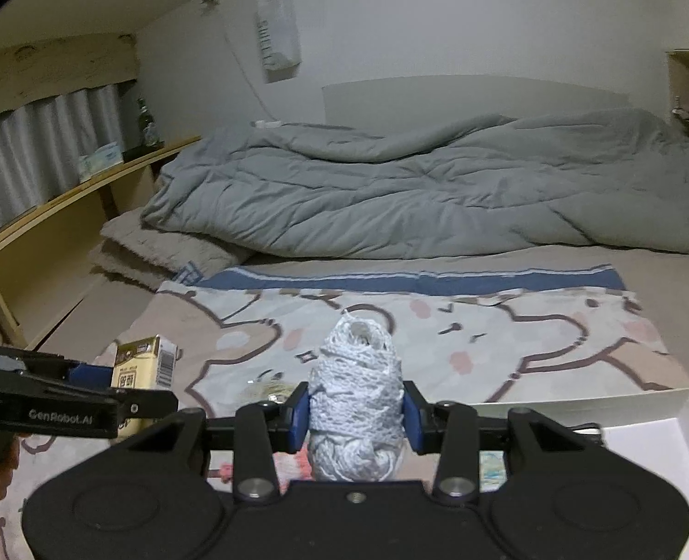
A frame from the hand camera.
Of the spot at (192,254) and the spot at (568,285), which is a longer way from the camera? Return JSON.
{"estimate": "spot at (192,254)"}

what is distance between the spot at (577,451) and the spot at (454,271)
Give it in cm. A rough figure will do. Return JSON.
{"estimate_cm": 63}

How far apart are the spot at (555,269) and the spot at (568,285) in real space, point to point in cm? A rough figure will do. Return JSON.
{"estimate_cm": 7}

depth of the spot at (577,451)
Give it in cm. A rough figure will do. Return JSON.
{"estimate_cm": 6}

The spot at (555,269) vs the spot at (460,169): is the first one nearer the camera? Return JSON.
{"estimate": true}

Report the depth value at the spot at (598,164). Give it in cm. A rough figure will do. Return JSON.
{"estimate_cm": 75}

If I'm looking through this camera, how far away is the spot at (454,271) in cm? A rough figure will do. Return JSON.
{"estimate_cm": 66}

